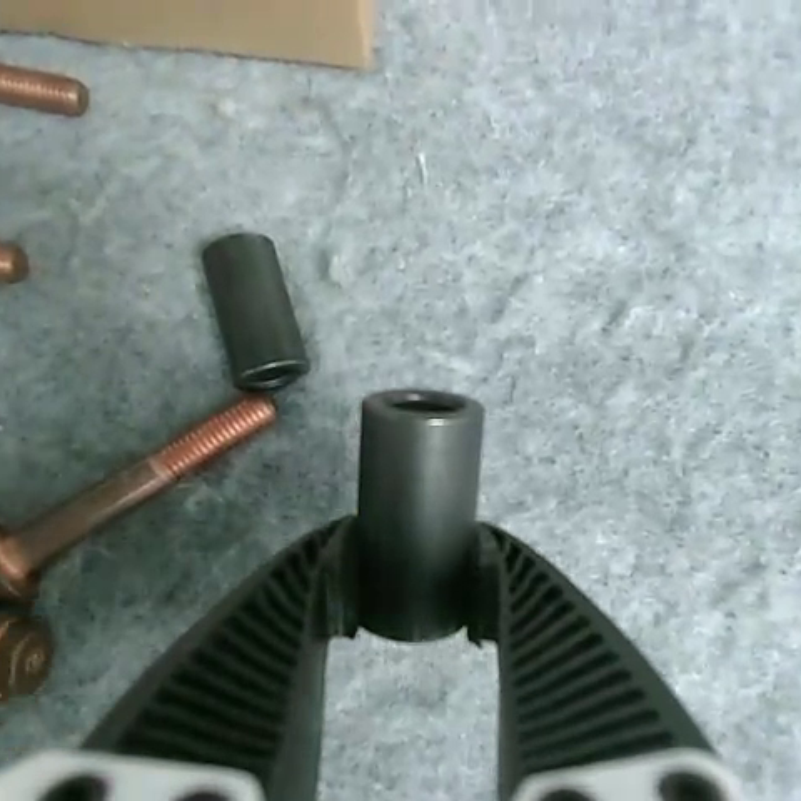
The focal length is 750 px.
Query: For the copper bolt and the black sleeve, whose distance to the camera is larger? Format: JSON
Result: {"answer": "copper bolt"}
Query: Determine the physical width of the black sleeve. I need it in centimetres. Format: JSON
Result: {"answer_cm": 1.9}
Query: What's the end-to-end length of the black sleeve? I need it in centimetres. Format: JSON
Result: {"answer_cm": 4.0}
